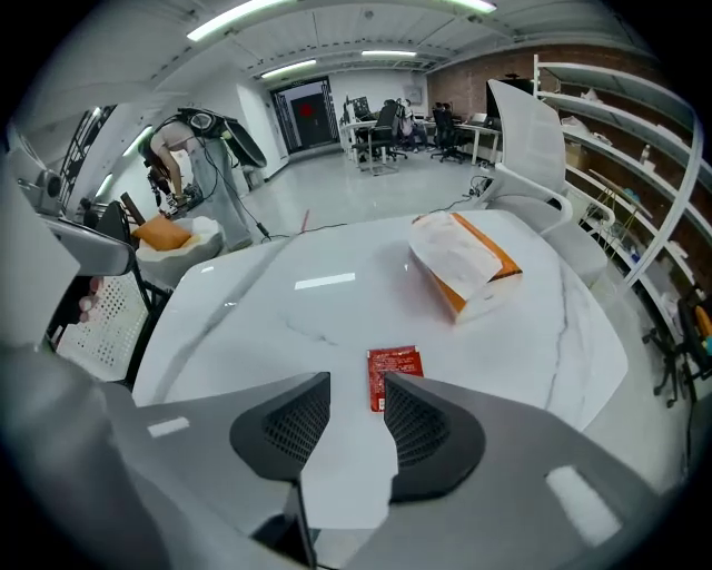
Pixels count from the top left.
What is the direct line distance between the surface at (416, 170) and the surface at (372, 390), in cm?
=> Close to 284.8 cm.
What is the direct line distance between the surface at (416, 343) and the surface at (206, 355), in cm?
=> Close to 32.2 cm.
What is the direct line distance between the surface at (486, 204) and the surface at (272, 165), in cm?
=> Close to 467.4 cm.
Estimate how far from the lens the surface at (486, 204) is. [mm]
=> Close to 528 mm.
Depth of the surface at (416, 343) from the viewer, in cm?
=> Maybe 19.2 cm.
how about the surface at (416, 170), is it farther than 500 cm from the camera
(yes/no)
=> No.
